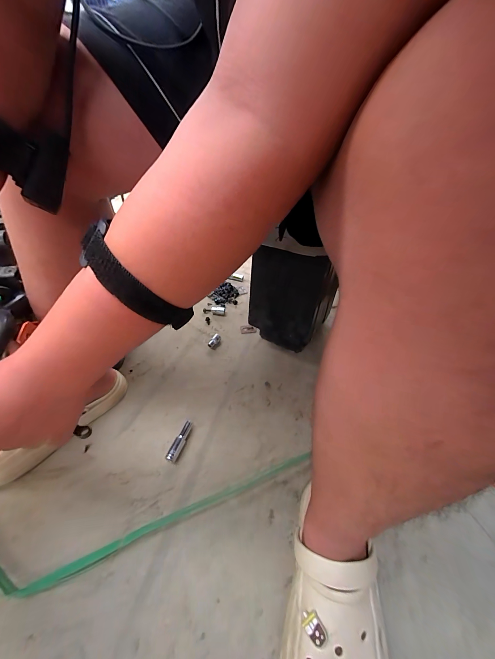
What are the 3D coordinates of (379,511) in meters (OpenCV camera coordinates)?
(0.102, 0.141, 0.198)

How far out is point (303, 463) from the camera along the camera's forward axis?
46.8cm

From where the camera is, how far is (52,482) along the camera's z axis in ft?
1.490

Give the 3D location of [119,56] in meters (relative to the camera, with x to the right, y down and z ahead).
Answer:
(-0.135, -0.288, 0.271)

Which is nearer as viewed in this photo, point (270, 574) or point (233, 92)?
point (233, 92)

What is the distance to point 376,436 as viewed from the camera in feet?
0.507

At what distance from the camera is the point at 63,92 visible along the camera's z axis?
0.802ft

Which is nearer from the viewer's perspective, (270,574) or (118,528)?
(270,574)

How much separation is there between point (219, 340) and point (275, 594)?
0.480 meters

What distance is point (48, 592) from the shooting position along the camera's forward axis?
0.367 metres

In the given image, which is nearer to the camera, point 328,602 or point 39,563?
point 328,602

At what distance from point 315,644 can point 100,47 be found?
0.673m

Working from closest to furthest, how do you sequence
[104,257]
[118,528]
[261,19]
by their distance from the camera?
[261,19] → [104,257] → [118,528]

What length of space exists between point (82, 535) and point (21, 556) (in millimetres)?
85

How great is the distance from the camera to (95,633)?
338 millimetres

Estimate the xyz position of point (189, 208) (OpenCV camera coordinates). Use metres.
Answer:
(-0.032, -0.067, 0.141)

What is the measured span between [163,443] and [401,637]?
0.437 m

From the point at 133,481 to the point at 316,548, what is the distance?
1.075 feet

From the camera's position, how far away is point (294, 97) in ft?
0.378

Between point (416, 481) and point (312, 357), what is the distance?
0.509 m

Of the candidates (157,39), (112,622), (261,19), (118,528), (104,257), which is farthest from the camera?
(118,528)

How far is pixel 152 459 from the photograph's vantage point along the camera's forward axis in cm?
48.7

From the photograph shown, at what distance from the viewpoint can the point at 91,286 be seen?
0.171 meters
